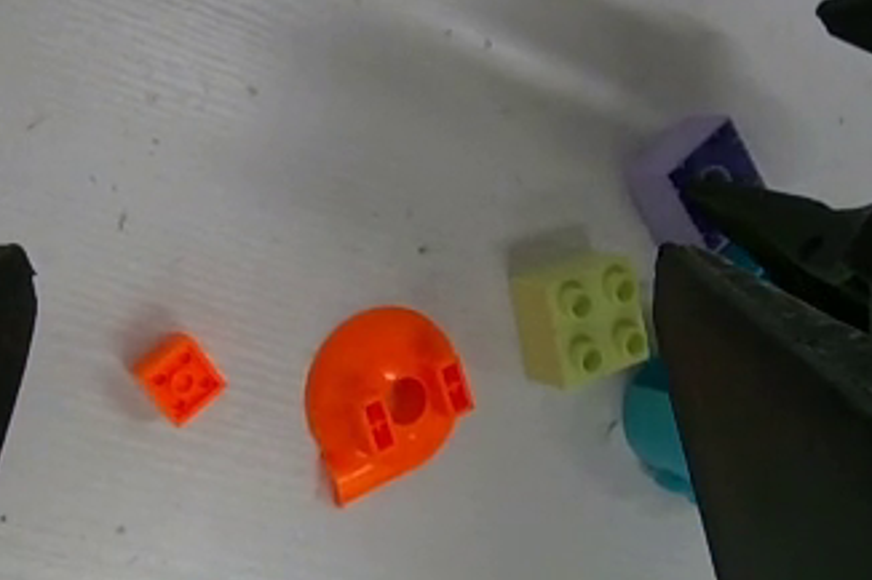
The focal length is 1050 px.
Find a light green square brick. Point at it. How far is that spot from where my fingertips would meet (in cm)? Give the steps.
Where the fingertips would meet: at (335, 268), depth: about 14.9 cm
Light green square brick: at (579, 306), depth: about 30.0 cm
Forward = object depth - fingertip depth = 30.0 - 14.9 = 15.1 cm
Right of the fingertips: about 6.4 cm
Down from the fingertips: about 2.7 cm
Straight-line distance = sqrt(forward^2 + right^2 + down^2) = sqrt(15.1^2 + 6.4^2 + 2.7^2) = 16.6 cm
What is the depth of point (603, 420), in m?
0.325
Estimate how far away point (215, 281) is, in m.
0.270
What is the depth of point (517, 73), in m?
0.312
